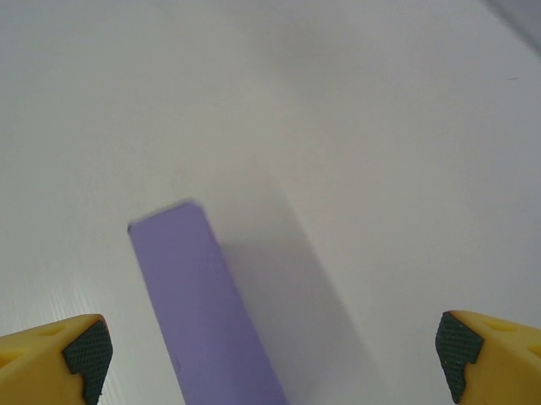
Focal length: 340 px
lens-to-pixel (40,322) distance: 26.4 cm.
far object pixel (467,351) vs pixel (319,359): Pixel (319,359).
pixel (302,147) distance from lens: 33.3 cm.
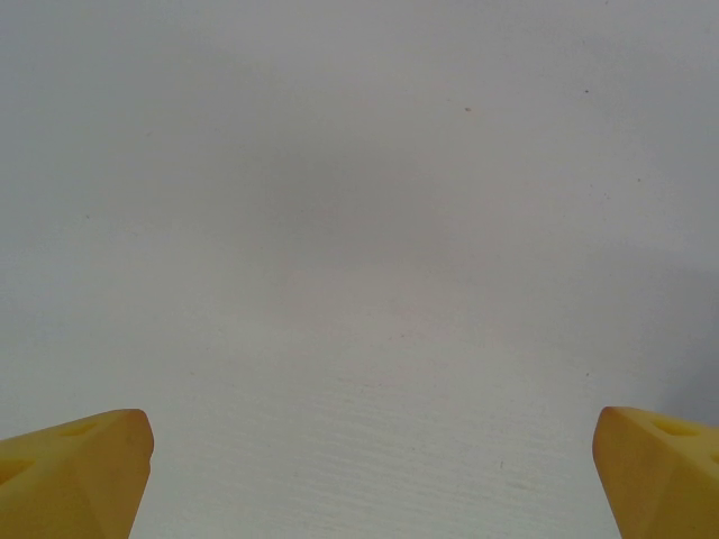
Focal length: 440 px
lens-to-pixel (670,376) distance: 25.3 cm.
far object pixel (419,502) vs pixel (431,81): Pixel (431,81).
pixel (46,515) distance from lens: 6.6 cm.
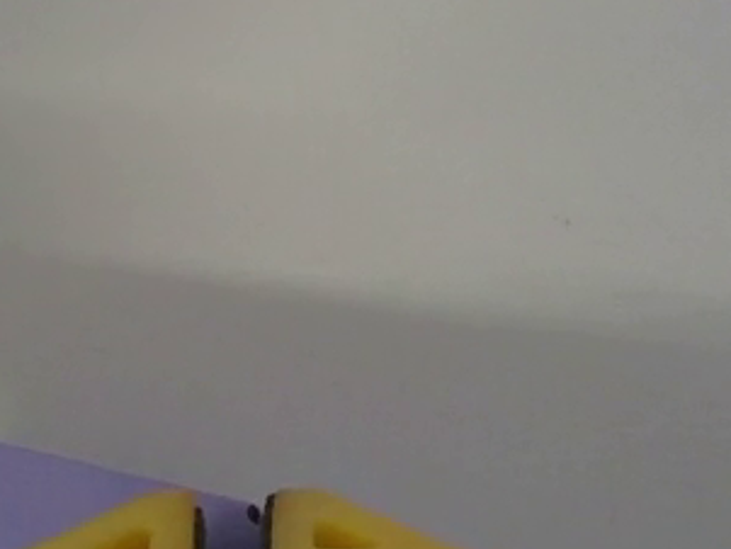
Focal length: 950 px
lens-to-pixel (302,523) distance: 8.6 cm.
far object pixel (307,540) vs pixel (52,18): Pixel (52,18).
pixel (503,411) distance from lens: 20.5 cm.
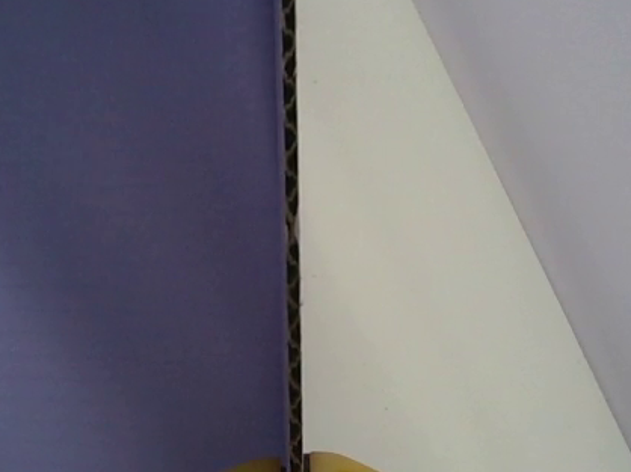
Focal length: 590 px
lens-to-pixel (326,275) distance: 28.7 cm.
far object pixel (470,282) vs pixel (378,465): Pixel (470,282).
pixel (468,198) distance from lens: 40.9 cm.
